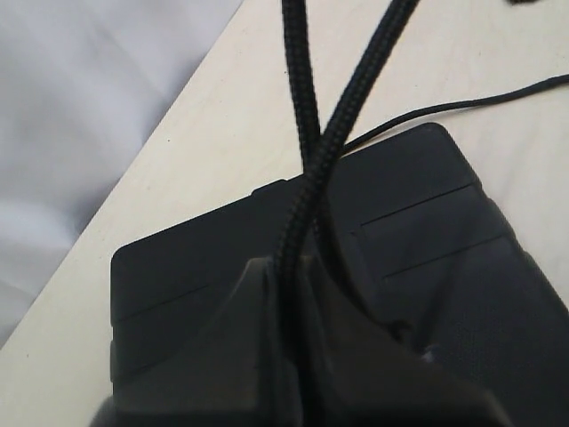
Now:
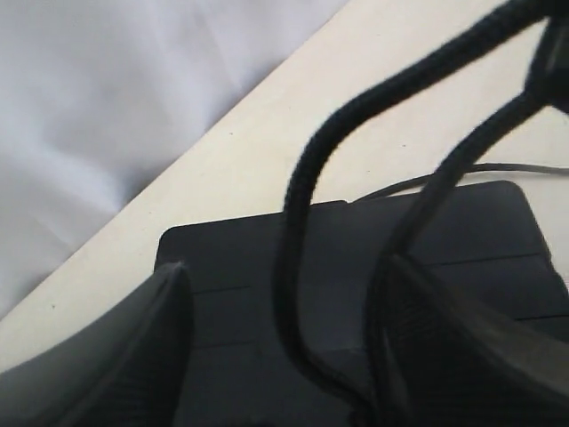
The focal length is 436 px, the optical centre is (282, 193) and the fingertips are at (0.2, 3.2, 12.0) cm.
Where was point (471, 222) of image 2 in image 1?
[402, 171]
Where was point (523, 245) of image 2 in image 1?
[452, 180]
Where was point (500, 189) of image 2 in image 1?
[424, 133]
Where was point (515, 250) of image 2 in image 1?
[446, 187]
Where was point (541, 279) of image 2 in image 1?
[475, 208]
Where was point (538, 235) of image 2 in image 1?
[466, 167]
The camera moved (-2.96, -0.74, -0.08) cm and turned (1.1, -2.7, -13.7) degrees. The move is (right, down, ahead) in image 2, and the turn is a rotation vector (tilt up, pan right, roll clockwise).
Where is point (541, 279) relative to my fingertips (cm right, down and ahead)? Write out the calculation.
In image 1: (475, 208)
Lens distortion: small
Without the rotation = (475, 208) rotated by (-1.1, 2.7, 13.7) degrees = (490, 266)
Parallax in x = 490 - 541 = -51 px
Pixels from centre = 490 - 282 = 208 px
Depth = (focal length · move right - pixels from centre · move ahead) / parallax = (436 · (-2.96) - 208 · (-0.08)) / (-51) = (-1290.56 - (-16.64)) / (-51) = -1273.92 / (-51) = 25.0 cm
Right of the camera ≈ 14.7 cm
Down from the camera ≈ 4.8 cm
Offset = (right, down, depth) - fingertips = (14.7, 4.8, 25.0) - (0.2, 3.2, 12.0) = (14.5, 1.6, 13.0) cm
Between the fingers? no
